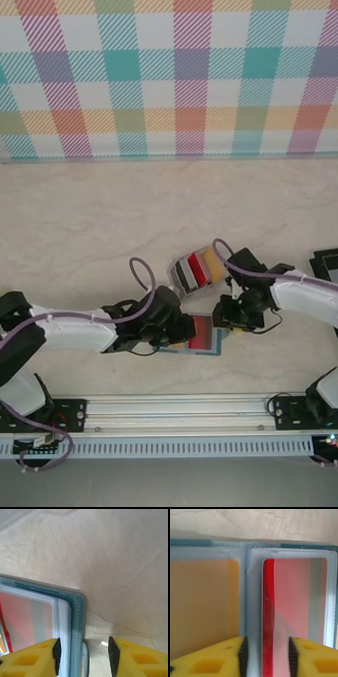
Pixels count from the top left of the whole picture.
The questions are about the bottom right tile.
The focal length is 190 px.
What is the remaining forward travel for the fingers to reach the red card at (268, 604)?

1.7cm

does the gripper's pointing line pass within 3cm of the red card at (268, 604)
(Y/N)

Y

